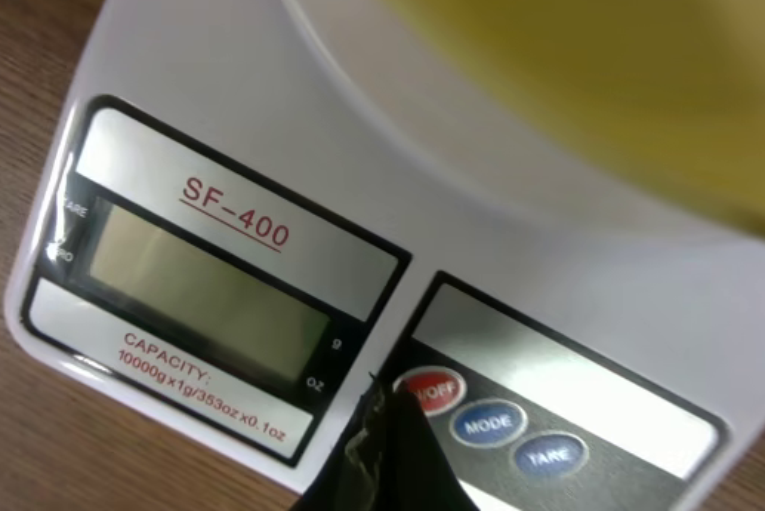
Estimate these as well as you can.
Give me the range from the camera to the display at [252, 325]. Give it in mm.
approx. 99 mm

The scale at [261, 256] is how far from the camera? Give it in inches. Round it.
approx. 4 in

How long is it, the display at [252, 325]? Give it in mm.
approx. 49 mm

